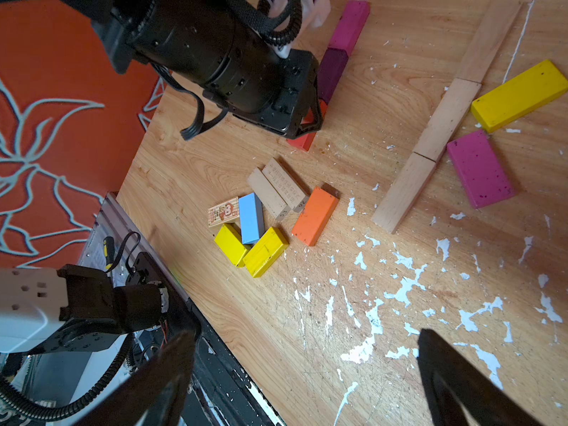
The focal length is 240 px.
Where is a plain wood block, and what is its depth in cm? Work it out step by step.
Location: (402, 194)
Endpoints: (392, 184), (415, 199)
Size in the image = √((415 − 392)² + (199 − 184)²) = 27 px
True size ≈ 2.6 cm
Depth = focal length × true size ÷ size in the image = 240 × 2.6 ÷ 27 = 23.1 cm
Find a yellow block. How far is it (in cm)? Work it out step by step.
Location: (539, 85)
Endpoints: (510, 80), (528, 112)
Size in the image = √((528 − 510)² + (112 − 80)²) = 37 px
True size ≈ 3.1 cm
Depth = focal length × true size ÷ size in the image = 240 × 3.1 ÷ 37 = 20.1 cm
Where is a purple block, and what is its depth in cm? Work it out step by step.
Location: (485, 181)
Endpoints: (465, 136), (495, 202)
Size in the image = √((495 − 465)² + (202 − 136)²) = 72 px
True size ≈ 6.1 cm
Depth = focal length × true size ÷ size in the image = 240 × 6.1 ÷ 72 = 20.3 cm
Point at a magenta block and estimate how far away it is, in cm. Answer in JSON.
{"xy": [353, 28], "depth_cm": 29.6}
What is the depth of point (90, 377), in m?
0.44
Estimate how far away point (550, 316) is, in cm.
18.2
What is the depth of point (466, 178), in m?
0.21
